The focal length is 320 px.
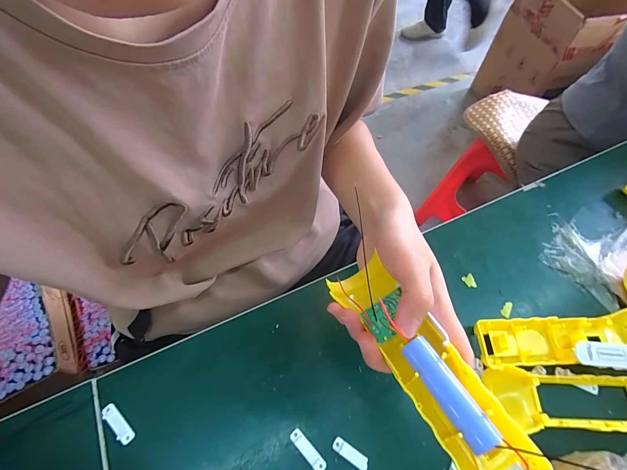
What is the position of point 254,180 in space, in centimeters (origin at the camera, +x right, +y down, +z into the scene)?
(-5.4, -5.0, 29.2)

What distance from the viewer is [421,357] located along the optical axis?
19.9 centimetres

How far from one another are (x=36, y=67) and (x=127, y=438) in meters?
0.278

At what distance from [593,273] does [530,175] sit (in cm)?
44.9

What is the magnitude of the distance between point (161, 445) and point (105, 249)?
170 millimetres

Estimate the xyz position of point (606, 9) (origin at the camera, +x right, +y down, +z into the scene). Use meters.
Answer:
(1.263, -0.971, 1.340)

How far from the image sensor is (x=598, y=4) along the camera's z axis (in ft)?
4.424

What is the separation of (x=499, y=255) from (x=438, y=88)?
5.047 ft

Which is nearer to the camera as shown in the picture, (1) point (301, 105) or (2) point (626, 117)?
(1) point (301, 105)

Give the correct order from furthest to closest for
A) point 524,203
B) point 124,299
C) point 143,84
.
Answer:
point 524,203
point 124,299
point 143,84

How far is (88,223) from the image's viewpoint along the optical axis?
228 millimetres

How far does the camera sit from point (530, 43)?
1286 millimetres

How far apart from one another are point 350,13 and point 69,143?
0.699 feet

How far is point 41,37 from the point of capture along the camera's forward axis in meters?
0.145

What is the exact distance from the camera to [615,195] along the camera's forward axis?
40.3 centimetres

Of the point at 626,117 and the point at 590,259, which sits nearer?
the point at 590,259

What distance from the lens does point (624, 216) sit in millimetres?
385

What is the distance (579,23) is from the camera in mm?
1082

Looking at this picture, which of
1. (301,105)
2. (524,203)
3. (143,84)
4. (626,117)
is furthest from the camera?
(626,117)

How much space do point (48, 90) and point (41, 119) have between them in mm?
17

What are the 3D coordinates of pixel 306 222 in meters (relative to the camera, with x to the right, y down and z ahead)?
(-0.007, -0.015, 0.365)

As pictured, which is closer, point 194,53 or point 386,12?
point 194,53

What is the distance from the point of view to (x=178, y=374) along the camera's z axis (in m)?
0.296
